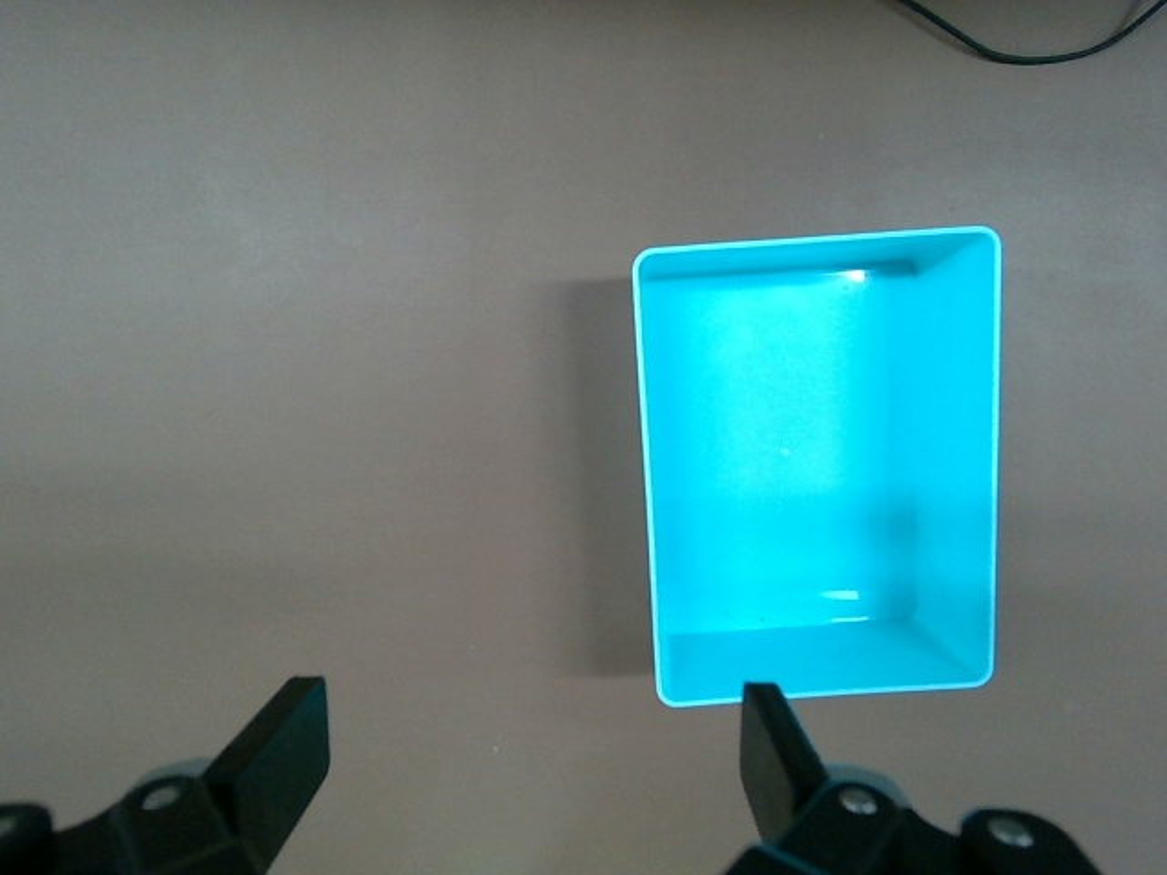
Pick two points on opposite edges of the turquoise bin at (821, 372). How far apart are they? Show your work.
Real size ≈ 25.3 cm
Opposite edges: (646, 476), (997, 456)
Apparent size = √((997 - 646)² + (476 - 456)²) = 352 px
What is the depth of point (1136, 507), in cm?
58.5
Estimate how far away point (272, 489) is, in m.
0.587
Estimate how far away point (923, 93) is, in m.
0.541
